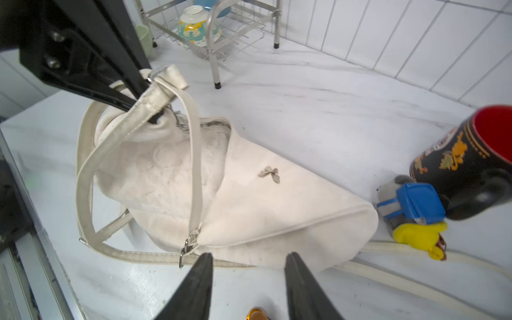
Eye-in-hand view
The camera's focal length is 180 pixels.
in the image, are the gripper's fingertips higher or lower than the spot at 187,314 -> higher
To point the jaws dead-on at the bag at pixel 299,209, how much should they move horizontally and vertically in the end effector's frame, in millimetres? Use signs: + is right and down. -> 57, 53
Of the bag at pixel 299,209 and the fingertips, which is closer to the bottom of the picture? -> the fingertips
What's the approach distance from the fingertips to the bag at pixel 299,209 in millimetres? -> 100
